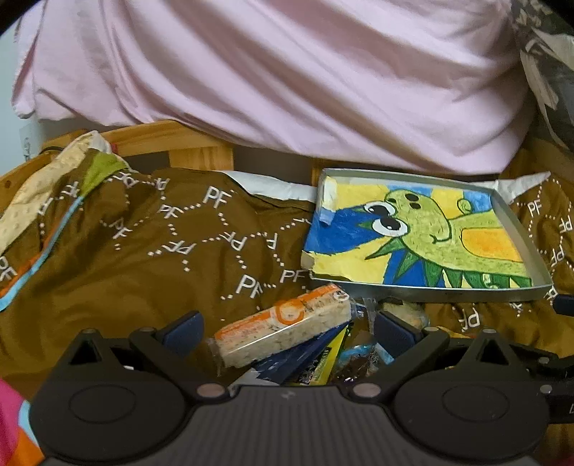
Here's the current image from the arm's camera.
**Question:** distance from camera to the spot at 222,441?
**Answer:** Around 4 centimetres.

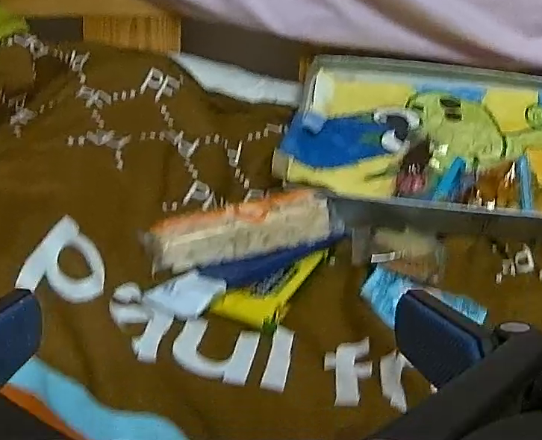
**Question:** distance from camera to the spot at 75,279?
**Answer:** Around 32 centimetres.

